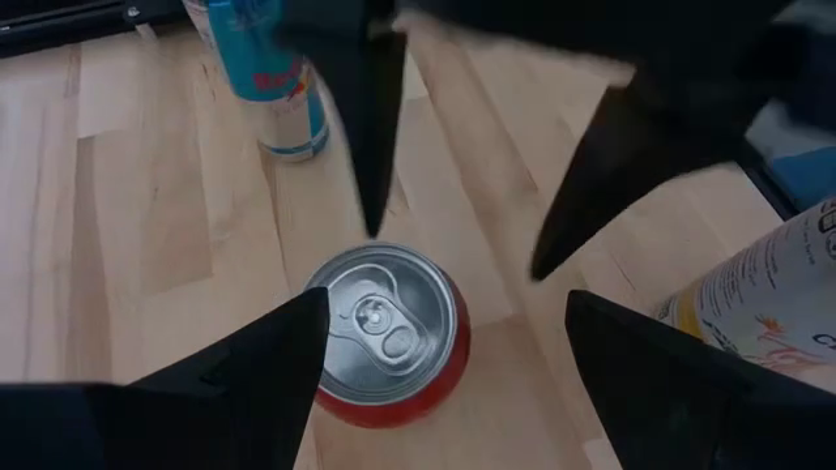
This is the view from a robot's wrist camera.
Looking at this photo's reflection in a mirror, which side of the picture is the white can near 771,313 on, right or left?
left
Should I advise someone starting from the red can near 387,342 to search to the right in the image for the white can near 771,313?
yes
